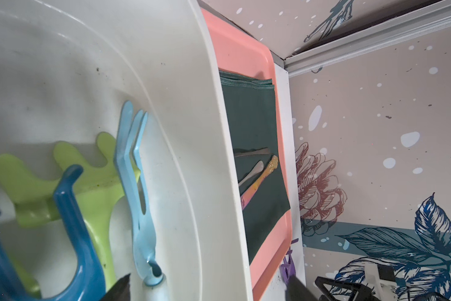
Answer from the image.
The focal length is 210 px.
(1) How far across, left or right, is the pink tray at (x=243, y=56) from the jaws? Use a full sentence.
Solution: The off-center distance of the pink tray at (x=243, y=56) from the gripper centerline is 5.8 cm right.
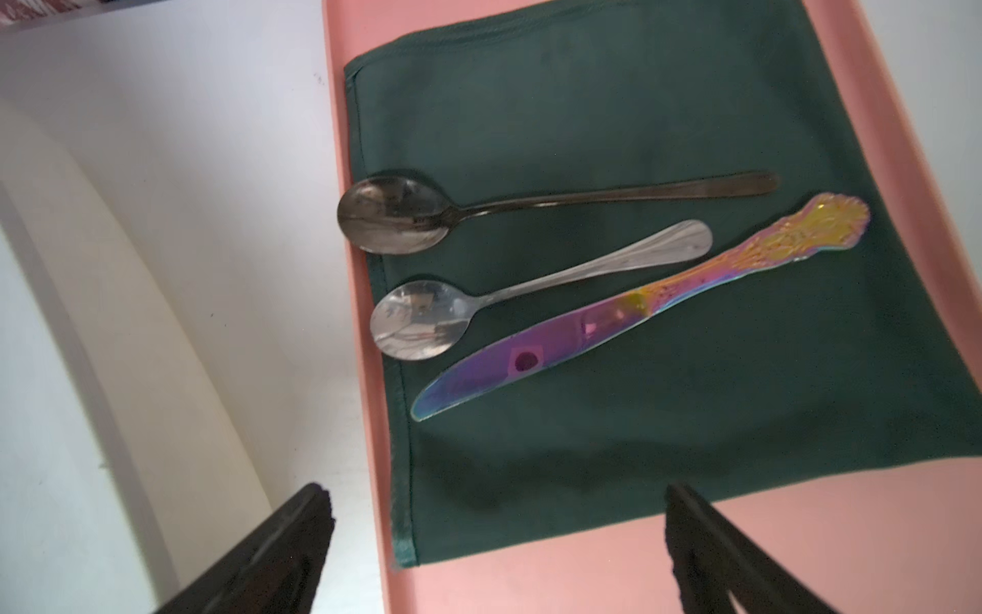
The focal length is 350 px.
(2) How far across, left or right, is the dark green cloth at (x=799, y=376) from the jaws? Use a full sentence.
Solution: The off-center distance of the dark green cloth at (x=799, y=376) from the gripper centerline is 13.2 cm right.
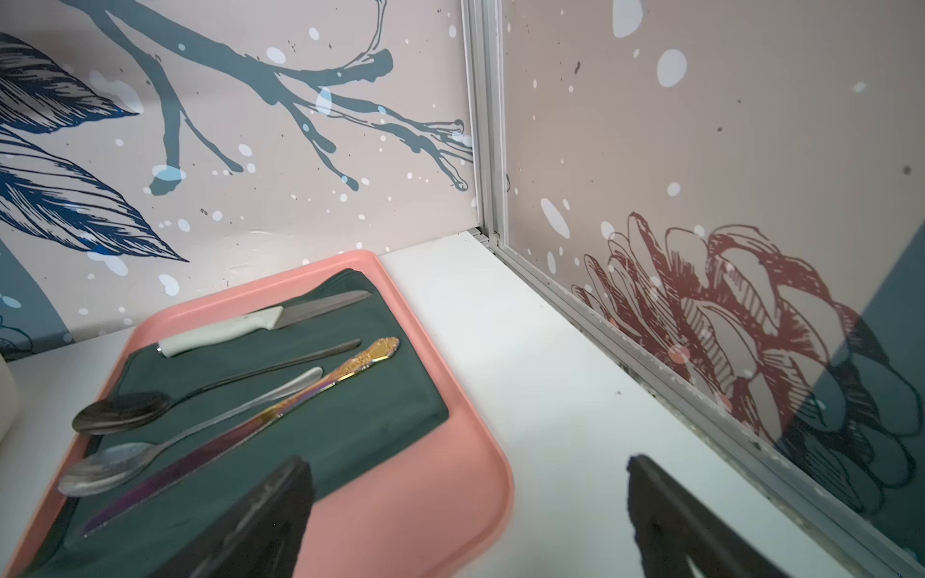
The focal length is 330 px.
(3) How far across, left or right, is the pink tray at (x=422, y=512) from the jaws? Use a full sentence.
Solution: The off-center distance of the pink tray at (x=422, y=512) from the gripper centerline is 2.6 cm left.
